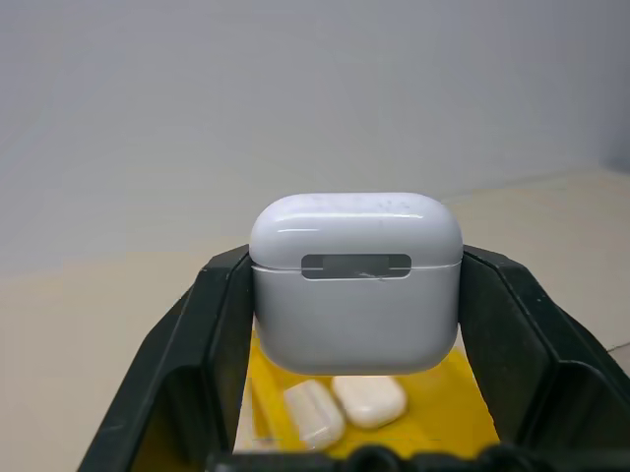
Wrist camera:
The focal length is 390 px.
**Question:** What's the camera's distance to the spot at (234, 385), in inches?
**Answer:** The depth is 2.8 in.

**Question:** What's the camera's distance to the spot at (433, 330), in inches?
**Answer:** The depth is 3.5 in.

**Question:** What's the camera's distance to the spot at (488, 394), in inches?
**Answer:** The depth is 3.0 in.

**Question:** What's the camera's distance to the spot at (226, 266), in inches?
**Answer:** The depth is 3.2 in.

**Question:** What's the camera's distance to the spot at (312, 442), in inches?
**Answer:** The depth is 9.3 in.

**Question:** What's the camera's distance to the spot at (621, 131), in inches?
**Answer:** The depth is 33.6 in.

